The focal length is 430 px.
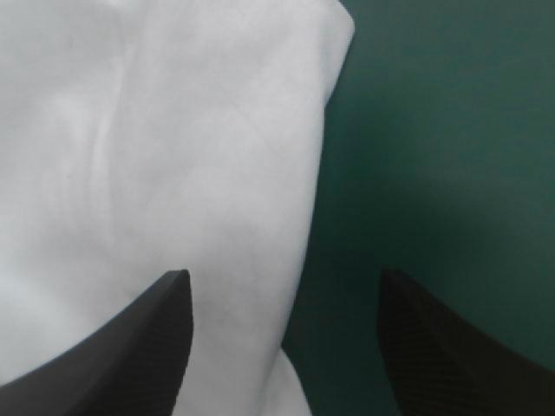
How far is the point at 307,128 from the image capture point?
0.488 ft

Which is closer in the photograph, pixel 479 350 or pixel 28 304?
pixel 479 350

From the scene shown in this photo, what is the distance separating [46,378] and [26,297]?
0.423ft

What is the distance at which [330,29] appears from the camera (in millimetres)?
143

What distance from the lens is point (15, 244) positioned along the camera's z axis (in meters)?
0.176

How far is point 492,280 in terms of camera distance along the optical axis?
14.5 centimetres

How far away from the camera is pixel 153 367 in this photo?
9.2 centimetres

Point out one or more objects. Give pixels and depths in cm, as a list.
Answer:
- shirt [157,173]: 15.9 cm

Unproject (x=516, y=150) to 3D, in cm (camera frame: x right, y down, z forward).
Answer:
(7.6, -1.2, 13.8)

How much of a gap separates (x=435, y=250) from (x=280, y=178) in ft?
0.192

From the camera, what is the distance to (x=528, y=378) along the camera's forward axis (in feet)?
0.227

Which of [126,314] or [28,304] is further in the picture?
[28,304]

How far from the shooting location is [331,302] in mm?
158

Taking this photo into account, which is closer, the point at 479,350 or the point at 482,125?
the point at 479,350

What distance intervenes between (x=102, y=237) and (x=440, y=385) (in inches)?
5.26

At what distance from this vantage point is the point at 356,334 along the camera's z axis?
0.158 m

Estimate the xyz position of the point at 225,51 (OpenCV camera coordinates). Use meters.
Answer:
(-0.018, -0.047, 0.149)

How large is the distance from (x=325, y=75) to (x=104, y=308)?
0.411 ft
